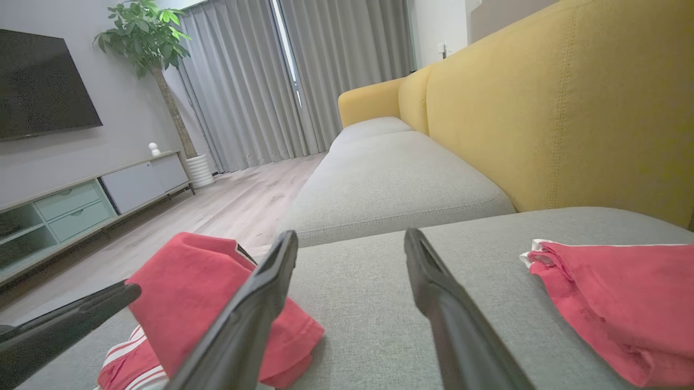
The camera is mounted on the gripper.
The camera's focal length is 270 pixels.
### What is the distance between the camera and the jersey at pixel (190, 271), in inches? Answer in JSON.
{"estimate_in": 7.7}

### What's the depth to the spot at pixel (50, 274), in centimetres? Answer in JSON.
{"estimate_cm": 167.6}

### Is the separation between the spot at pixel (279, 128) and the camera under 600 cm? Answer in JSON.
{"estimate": true}

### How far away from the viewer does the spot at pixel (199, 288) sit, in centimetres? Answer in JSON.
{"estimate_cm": 19.0}

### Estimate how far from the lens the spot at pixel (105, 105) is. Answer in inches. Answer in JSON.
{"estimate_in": 93.7}

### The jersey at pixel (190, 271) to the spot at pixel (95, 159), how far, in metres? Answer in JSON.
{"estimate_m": 2.944}

